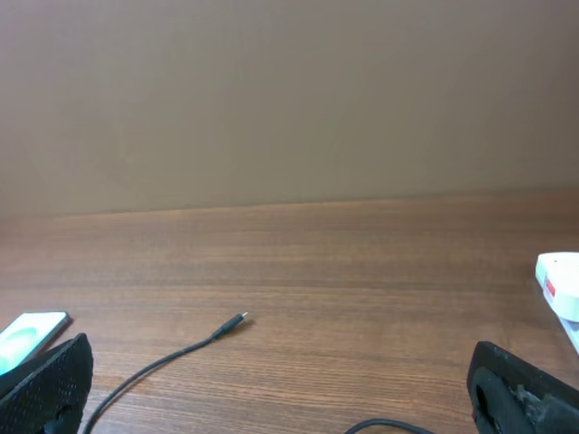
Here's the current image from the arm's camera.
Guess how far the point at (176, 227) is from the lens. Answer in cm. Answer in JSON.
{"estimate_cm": 63.2}
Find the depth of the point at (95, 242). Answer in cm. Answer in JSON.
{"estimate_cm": 62.6}
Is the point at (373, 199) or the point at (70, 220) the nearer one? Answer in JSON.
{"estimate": "point at (373, 199)"}
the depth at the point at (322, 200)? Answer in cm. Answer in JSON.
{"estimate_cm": 64.0}
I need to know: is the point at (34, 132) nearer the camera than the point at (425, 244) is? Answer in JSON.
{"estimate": false}
